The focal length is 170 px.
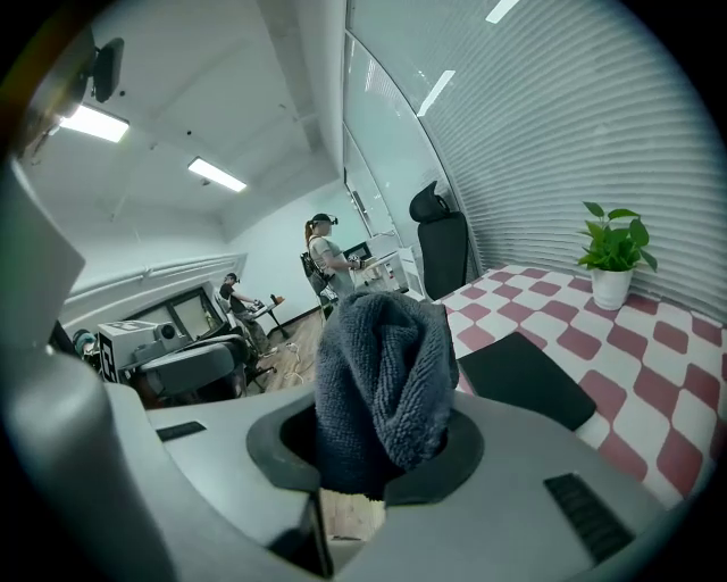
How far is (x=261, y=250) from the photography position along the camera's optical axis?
3450 millimetres

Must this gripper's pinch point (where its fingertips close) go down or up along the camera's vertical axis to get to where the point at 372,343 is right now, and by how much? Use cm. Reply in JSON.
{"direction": "up", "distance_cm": 3.3}

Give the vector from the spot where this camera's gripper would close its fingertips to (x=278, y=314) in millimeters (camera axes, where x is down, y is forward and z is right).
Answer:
(476, 3706, -2082)

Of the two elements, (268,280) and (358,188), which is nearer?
(358,188)

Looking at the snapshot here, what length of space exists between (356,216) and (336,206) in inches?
18.88

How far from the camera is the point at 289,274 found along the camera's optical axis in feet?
11.978

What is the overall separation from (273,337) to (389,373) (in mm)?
4295

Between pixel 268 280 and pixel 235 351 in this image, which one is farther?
pixel 268 280

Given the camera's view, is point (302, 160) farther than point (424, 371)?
Yes

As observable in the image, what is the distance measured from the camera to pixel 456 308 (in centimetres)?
50.0

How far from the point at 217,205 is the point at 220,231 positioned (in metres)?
0.614

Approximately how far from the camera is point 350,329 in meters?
0.066

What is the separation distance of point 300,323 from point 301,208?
2.564 metres

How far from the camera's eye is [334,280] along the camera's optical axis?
5.736 feet

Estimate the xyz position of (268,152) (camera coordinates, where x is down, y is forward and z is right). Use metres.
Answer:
(-2.638, 2.450, -1.849)

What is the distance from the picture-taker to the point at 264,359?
2.715 meters

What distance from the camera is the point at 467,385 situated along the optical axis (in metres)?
0.261

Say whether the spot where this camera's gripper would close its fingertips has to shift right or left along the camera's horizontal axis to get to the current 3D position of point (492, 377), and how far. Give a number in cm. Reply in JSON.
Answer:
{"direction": "right", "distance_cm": 22.5}

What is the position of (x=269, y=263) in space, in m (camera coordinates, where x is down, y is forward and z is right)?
(-0.655, 3.535, -2.177)

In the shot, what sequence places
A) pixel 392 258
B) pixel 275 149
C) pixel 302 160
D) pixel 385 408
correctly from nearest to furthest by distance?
1. pixel 385 408
2. pixel 392 258
3. pixel 275 149
4. pixel 302 160

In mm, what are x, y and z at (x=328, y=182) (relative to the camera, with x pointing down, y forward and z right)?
(-2403, 3332, -822)

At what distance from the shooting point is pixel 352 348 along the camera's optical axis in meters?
0.063

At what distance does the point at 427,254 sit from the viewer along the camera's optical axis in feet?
3.430

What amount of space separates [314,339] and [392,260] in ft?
5.933

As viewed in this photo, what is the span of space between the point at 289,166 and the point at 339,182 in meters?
1.192

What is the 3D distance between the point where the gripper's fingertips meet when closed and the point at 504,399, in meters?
0.261

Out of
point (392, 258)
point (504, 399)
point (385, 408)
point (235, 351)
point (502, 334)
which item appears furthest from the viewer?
point (392, 258)
